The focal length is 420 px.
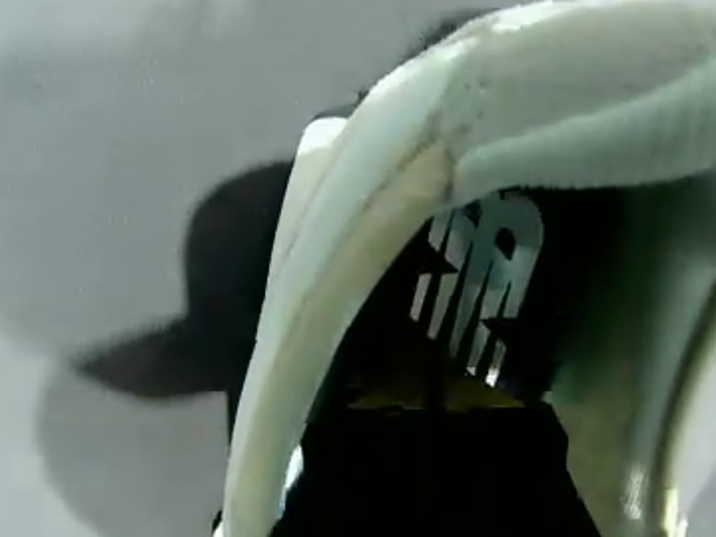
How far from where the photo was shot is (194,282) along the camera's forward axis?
130 millimetres

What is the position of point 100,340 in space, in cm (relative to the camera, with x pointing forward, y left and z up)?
(12.8, 9.1, -2.8)

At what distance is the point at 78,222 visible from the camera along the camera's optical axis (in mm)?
122

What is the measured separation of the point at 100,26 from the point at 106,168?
0.05 m

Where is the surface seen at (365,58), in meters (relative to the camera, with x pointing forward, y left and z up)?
(0.128, -0.001, 0.069)

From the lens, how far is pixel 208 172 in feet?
0.41

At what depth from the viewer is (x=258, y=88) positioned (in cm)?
12.5

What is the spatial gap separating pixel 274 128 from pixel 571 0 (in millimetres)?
133

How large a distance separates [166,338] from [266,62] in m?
0.10

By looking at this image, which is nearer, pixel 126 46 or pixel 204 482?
pixel 126 46

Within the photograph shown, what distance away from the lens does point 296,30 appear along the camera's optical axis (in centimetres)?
12.4

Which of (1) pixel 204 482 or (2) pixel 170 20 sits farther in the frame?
(1) pixel 204 482

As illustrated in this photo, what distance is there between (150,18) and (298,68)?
6.0 centimetres

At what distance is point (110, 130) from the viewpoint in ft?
0.40

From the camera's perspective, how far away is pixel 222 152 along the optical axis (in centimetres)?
12.6

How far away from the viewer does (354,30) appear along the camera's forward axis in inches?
4.99

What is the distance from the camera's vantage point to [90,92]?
4.61 inches

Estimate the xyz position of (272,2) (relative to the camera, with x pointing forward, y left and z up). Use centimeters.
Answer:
(12.2, 3.3, 8.8)

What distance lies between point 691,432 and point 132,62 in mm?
313

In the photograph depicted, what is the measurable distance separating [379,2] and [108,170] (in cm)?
10.9
